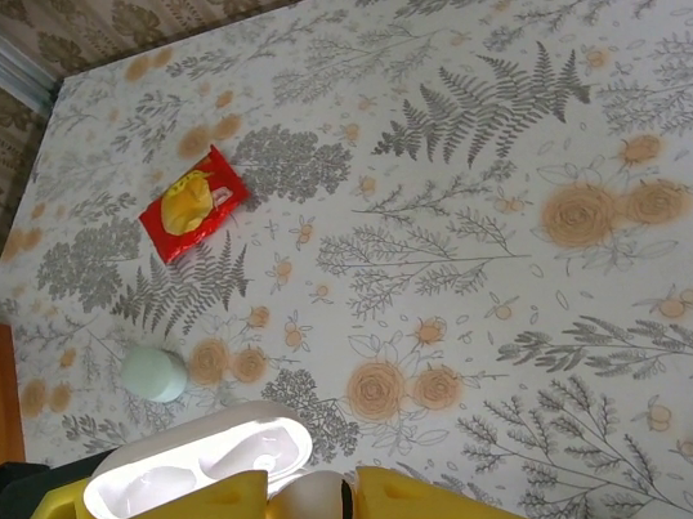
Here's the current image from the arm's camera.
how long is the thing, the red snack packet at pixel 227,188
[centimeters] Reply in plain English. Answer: At its longest, the red snack packet at pixel 227,188 measures roughly 10 cm.
